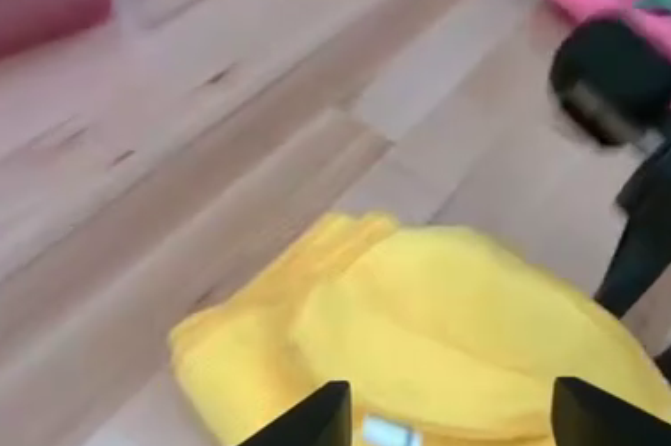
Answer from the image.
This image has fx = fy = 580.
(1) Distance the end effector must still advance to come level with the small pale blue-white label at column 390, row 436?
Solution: Approximately 7.8 cm
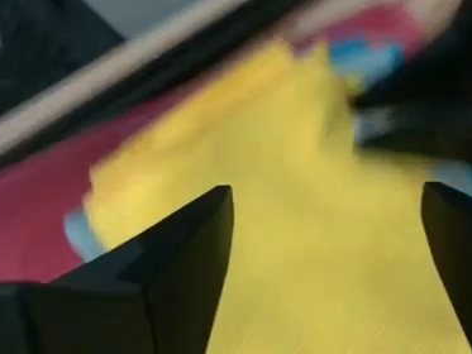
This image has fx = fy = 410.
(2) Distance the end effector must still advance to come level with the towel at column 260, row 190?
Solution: Approximately 7.0 cm
